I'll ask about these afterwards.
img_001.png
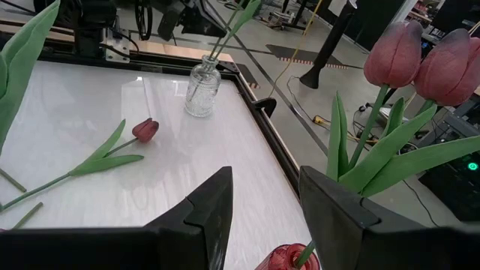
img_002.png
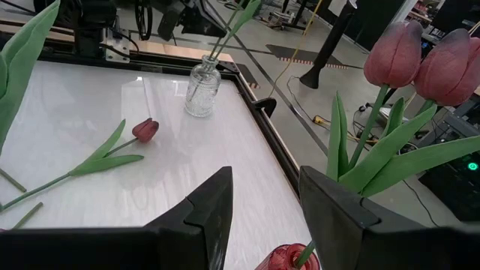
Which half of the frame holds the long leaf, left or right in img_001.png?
Right
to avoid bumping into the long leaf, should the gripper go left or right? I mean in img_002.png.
Left
